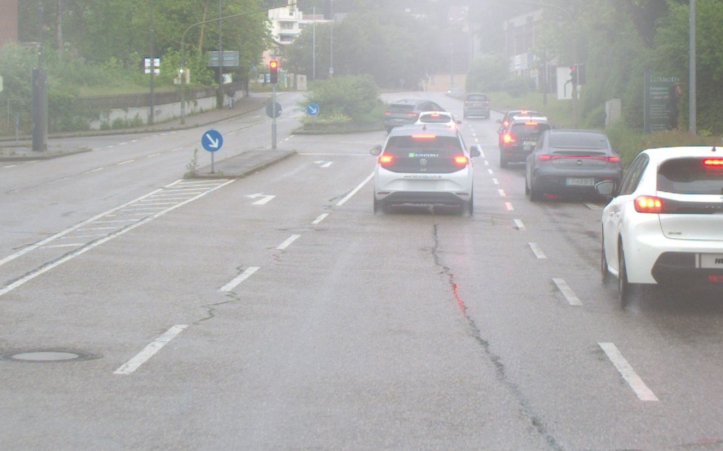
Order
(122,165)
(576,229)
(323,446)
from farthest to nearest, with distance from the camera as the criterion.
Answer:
(122,165) → (576,229) → (323,446)

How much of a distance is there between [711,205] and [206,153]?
32740mm

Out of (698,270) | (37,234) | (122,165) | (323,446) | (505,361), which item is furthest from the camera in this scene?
(122,165)

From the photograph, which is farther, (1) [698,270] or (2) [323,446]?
(1) [698,270]

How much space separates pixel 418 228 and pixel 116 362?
14.9m

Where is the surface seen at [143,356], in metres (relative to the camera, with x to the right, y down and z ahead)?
(-1.46, 0.88, 12.58)

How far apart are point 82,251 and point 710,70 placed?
29389 millimetres

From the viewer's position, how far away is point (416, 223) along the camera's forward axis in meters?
28.4

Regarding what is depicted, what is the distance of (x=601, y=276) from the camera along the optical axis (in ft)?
63.6

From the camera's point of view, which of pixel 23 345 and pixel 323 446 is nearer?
pixel 323 446

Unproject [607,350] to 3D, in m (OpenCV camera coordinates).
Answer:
(1.74, 0.88, 13.28)

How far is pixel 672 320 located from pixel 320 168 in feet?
109

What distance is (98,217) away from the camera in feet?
93.8

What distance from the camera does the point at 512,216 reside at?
30.3 meters

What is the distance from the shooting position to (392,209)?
105 ft

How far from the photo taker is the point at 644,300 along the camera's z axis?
1593 centimetres

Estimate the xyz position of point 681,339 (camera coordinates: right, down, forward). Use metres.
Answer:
(2.38, 0.84, 13.98)

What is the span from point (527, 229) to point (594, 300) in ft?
33.9

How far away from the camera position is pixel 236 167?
47.6 meters

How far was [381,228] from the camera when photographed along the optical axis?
2693 centimetres

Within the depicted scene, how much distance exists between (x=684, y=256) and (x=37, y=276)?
6.51 metres

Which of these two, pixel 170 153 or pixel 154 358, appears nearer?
pixel 154 358

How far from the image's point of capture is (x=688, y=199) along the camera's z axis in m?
15.7
